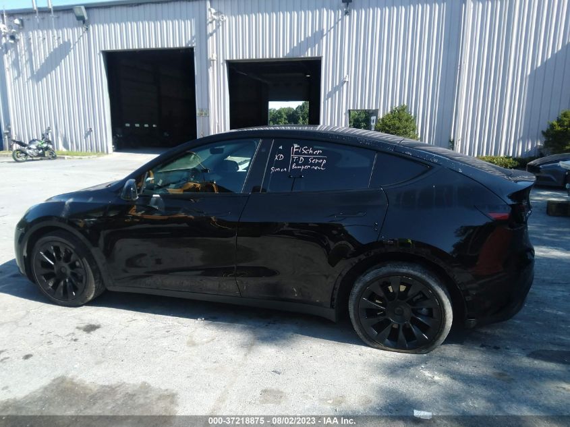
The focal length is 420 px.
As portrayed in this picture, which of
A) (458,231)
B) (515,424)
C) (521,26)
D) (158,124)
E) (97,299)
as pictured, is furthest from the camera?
(158,124)

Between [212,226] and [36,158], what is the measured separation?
61.0 feet

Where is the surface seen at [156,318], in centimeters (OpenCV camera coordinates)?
(-117, 96, 380)

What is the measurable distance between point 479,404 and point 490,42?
15384 millimetres

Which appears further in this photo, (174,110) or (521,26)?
(174,110)

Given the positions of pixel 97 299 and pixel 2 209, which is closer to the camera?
pixel 97 299

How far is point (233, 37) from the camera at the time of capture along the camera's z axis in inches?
684

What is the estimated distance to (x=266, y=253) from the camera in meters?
3.32

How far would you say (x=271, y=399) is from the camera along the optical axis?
8.77 ft

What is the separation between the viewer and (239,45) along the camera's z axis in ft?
57.0

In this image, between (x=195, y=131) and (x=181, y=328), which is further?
(x=195, y=131)

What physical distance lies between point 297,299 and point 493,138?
1450 cm

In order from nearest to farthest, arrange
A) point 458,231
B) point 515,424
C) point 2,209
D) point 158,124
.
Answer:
point 515,424
point 458,231
point 2,209
point 158,124

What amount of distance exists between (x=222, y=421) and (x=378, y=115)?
15.2 metres

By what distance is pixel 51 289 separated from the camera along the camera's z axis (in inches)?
158

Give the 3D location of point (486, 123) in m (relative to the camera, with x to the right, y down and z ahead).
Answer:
(7.39, -3.32, 15.28)

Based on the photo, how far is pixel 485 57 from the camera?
14.9 meters

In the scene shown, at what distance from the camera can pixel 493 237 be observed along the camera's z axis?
2930 millimetres

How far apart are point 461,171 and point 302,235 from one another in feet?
4.18

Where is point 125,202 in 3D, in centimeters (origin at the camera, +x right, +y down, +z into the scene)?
(-142, -10, 371)

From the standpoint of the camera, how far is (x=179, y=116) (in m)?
32.7

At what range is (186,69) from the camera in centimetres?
3086

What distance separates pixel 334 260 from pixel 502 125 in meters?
14.6
